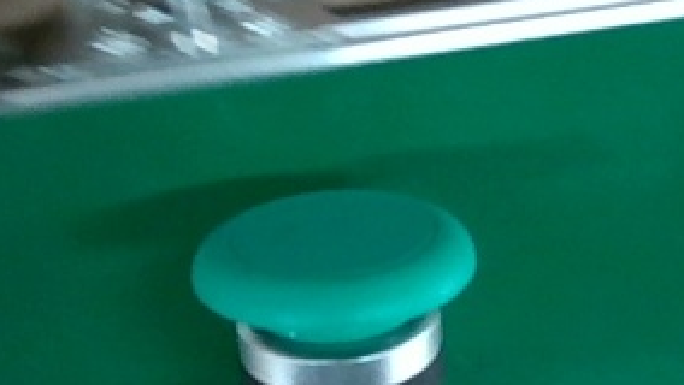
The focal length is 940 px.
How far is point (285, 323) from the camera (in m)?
0.12
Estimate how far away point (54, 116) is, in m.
0.15
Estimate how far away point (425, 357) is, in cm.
13.1
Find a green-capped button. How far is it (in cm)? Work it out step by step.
Pixel: (343, 265)
Endpoints: (193, 268), (473, 268)
Span in the image = 473 - 193 = 280 px
Physical span ≈ 3.9 cm
Depth = focal length * physical span / span in the image = 940 * 3.9 / 280 = 13.1 cm
